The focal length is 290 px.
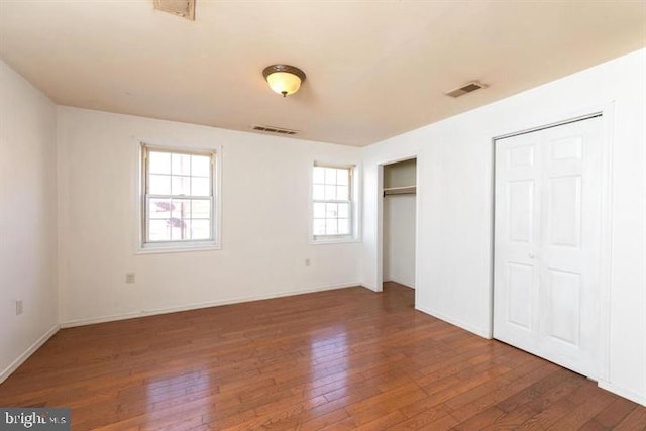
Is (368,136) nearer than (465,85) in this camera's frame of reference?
No

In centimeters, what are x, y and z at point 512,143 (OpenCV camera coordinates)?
(186, -70, 284)

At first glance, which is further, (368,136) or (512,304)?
(368,136)

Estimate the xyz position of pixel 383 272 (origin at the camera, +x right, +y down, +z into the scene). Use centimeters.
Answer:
(114, 107, 549)

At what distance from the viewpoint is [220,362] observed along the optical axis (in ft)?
8.27

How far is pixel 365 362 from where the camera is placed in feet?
8.27

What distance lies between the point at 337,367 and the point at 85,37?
9.96ft

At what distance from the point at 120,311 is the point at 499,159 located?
461 centimetres

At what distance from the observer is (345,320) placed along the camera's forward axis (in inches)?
138

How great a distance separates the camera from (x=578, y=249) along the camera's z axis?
2365mm

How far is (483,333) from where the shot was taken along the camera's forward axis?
305 cm

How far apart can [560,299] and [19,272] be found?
463 cm

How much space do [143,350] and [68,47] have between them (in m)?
2.55

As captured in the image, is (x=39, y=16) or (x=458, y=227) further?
(x=458, y=227)

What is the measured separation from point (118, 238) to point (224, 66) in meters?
2.51

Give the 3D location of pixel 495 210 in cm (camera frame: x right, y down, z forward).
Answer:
(180, -5, 302)

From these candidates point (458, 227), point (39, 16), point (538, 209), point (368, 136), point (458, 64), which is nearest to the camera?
point (39, 16)

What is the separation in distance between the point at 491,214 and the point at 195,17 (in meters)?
3.06

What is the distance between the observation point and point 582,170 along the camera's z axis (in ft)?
7.67

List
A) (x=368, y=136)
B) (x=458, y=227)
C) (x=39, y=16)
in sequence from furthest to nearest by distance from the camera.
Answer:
(x=368, y=136)
(x=458, y=227)
(x=39, y=16)

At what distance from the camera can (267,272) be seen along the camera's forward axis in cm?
437

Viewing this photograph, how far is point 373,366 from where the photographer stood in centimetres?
245

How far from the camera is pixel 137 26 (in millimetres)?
1804
